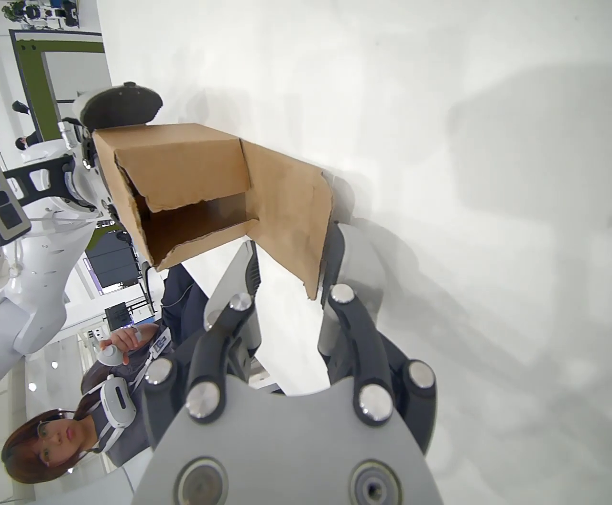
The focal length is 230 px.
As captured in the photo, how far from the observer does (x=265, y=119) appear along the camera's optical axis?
13.5 cm

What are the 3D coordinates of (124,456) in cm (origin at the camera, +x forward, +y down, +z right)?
(65.5, 68.9, -55.2)

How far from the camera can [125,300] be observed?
17.202ft

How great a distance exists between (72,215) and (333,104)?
1.105 feet

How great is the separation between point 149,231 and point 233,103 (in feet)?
0.36

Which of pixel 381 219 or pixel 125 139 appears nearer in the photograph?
pixel 381 219

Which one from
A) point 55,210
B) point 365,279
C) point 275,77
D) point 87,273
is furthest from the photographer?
point 87,273

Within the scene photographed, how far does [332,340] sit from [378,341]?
0.77 inches

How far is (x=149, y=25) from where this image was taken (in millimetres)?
217

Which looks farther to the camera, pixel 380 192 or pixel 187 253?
pixel 187 253

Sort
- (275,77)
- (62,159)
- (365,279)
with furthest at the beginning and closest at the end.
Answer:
1. (62,159)
2. (275,77)
3. (365,279)

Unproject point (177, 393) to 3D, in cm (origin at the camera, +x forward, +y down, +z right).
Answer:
(6.3, 4.4, -3.4)

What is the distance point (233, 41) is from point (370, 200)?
0.423ft

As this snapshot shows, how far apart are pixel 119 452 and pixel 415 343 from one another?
3.440 ft

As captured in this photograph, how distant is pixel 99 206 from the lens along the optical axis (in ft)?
0.74

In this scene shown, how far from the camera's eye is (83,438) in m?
0.65

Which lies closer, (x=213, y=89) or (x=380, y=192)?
(x=380, y=192)

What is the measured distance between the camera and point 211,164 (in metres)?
0.14

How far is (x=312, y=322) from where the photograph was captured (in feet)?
0.57

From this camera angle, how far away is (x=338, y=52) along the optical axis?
0.289 ft

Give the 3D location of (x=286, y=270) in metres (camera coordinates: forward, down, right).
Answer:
(0.176, 0.022, -0.009)

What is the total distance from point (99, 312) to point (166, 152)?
6.80 meters

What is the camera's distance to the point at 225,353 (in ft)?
0.23
